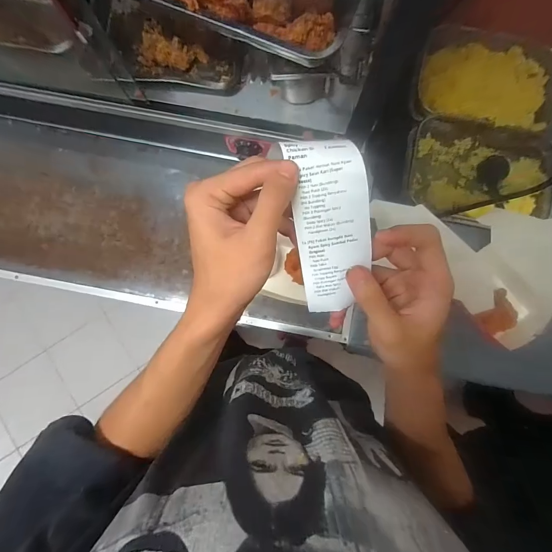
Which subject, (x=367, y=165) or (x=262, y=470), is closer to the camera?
(x=262, y=470)

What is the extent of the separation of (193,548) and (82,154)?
0.773 m

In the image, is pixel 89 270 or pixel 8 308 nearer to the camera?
pixel 89 270

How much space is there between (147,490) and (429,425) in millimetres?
256

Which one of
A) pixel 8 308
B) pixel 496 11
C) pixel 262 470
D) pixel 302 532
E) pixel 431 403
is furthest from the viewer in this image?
pixel 8 308

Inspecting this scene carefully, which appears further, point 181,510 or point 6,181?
point 6,181

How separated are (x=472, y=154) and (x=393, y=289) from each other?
0.575 meters

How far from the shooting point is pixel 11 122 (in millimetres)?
697

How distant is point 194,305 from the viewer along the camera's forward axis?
0.244 meters

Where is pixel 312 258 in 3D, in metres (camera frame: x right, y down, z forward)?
(0.029, -0.014, 0.247)

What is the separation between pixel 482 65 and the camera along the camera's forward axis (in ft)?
2.118

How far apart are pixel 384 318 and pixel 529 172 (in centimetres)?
65.1

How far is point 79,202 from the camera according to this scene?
0.687 meters

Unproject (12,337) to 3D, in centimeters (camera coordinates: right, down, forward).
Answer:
(-128.5, 29.8, 156.8)

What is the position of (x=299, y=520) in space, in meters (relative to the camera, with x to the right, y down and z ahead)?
(0.015, 0.155, 0.203)

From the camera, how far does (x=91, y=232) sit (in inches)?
26.77

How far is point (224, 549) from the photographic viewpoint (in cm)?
18.2

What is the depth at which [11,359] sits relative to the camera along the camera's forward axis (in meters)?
1.536

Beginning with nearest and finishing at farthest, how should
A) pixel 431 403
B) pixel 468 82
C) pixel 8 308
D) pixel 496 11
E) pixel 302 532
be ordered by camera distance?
1. pixel 302 532
2. pixel 431 403
3. pixel 468 82
4. pixel 496 11
5. pixel 8 308

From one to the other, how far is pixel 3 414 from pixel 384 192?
180.1 centimetres

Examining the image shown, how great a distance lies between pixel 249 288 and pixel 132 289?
532 mm

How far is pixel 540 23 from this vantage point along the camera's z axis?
671mm

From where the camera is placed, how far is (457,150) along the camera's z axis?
676mm
